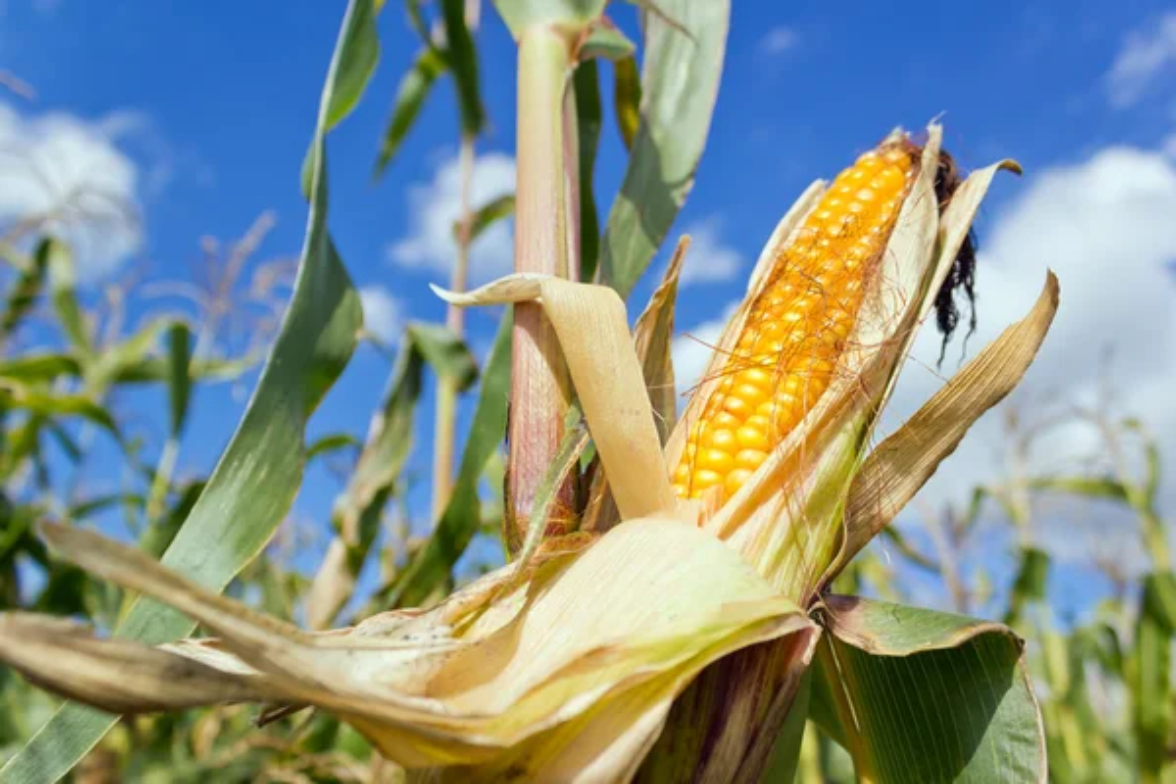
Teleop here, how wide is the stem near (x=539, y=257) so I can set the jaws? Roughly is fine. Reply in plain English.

roughly 2 centimeters

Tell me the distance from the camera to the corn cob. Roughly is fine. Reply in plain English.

Roughly 48 centimeters.

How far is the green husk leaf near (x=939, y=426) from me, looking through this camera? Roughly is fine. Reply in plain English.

Depth: 45 centimeters.

